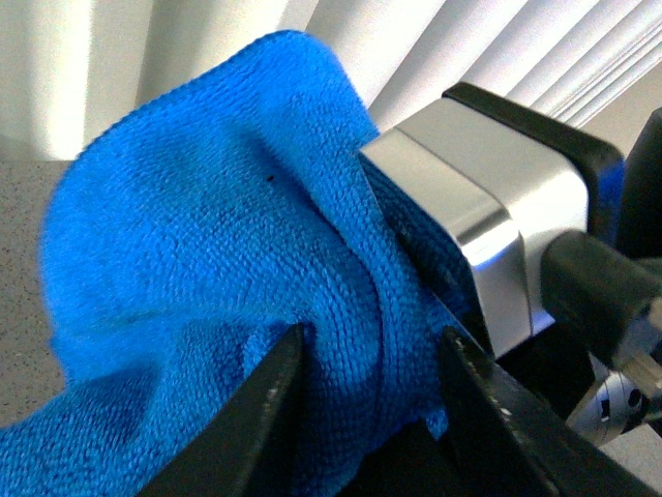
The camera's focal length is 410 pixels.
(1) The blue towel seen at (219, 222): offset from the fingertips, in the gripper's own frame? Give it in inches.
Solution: 1.5 in to the left, then 0.9 in up, then 0.8 in forward
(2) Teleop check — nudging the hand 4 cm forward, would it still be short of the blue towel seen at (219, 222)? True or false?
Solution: false
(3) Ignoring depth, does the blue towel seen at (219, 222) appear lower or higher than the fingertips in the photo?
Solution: higher
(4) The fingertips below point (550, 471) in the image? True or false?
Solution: false
